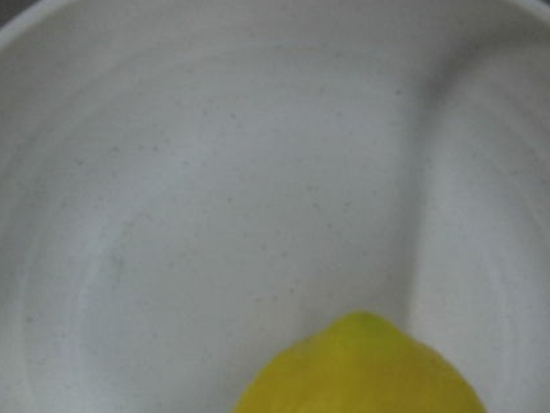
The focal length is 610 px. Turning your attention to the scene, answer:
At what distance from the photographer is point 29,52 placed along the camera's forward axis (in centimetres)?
12.7

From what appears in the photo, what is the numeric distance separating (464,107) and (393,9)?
0.094 feet

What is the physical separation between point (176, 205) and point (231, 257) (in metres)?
0.019

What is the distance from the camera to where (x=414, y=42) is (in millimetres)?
134

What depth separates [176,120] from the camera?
147mm

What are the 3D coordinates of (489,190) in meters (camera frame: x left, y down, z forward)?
(-0.052, -0.004, 0.146)

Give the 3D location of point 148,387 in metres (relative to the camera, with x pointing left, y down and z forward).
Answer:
(0.034, 0.049, 0.165)

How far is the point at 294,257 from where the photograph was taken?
15.5cm

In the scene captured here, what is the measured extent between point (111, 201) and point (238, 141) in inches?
1.36

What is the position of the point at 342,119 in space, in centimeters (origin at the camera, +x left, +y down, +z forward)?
(-1.6, -2.0, 14.6)

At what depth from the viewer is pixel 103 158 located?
0.150 m

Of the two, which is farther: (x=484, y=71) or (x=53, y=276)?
(x=53, y=276)

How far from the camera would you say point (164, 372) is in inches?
6.44

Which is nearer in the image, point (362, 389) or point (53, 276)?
point (362, 389)

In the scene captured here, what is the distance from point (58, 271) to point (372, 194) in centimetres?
8.1

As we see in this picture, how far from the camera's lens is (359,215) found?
15.2 centimetres

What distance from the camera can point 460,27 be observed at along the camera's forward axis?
0.128 meters

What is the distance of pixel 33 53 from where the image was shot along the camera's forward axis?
0.128m

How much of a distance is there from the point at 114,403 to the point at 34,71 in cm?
8.8

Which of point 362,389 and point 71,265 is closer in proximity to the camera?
point 362,389

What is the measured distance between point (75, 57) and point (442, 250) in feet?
0.313
